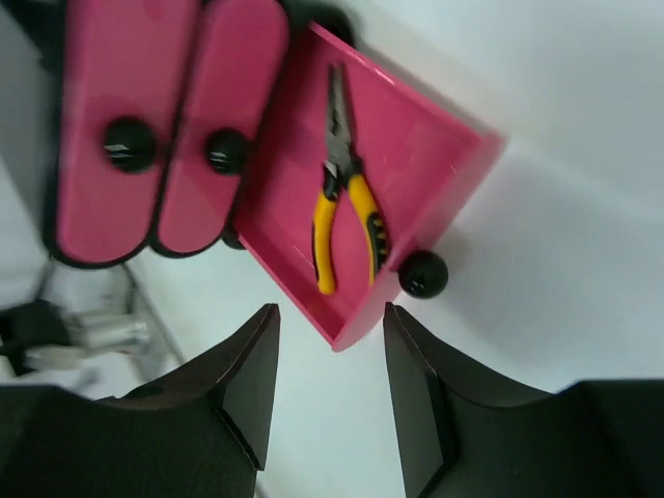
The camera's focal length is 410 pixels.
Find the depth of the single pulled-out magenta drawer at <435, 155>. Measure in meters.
Maybe 0.247 meters.
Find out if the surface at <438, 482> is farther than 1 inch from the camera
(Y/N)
Y.
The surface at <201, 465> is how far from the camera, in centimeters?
Depth: 6.1 centimeters.
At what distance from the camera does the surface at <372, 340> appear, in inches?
Estimated at 12.4 inches.
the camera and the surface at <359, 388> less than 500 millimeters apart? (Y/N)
Y.
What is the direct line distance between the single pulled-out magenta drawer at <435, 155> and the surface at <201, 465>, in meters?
Approximately 0.221 meters.
